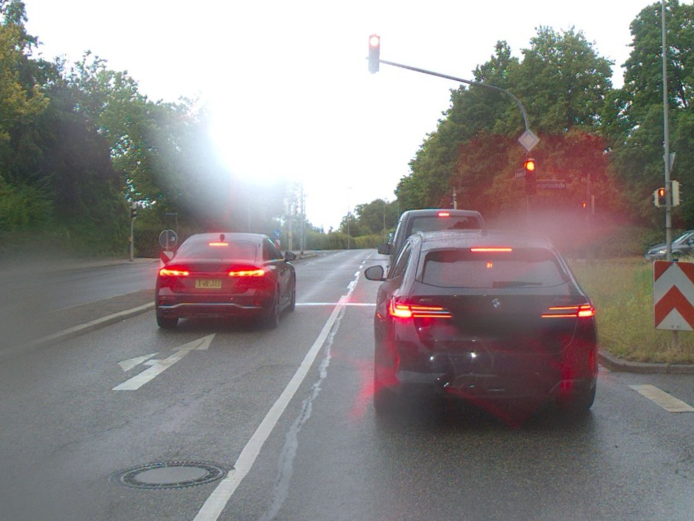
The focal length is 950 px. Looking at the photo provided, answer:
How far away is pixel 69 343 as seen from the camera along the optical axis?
12905 millimetres

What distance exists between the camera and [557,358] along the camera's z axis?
7.32 metres

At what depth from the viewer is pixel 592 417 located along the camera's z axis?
7.22 m

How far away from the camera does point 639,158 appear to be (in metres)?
51.5

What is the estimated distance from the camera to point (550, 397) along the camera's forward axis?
23.8 feet

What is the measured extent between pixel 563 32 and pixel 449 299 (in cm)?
6013

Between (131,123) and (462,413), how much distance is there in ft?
239

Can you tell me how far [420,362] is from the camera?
7.30 meters

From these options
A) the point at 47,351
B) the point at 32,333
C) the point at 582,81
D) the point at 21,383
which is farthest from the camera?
the point at 582,81

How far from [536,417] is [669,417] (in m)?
1.03

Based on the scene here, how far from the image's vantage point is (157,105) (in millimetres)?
76173

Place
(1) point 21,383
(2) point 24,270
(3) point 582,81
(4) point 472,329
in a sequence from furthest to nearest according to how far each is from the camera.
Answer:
(3) point 582,81 → (2) point 24,270 → (1) point 21,383 → (4) point 472,329

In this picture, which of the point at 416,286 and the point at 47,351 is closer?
the point at 416,286

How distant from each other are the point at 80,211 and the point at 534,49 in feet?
108

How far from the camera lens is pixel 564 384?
23.8 feet

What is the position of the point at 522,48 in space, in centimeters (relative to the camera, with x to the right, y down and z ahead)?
(1194, -1380, 6378)

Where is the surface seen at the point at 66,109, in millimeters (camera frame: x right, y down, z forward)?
(-13173, -6783, 45692)

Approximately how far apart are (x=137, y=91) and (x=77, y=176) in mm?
37266

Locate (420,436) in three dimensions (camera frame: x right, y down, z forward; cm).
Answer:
(56, 127, 721)

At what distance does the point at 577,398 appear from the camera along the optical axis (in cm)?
725

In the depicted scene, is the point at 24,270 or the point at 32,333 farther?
the point at 24,270

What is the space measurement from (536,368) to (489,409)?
474 mm

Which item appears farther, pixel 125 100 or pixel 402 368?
pixel 125 100
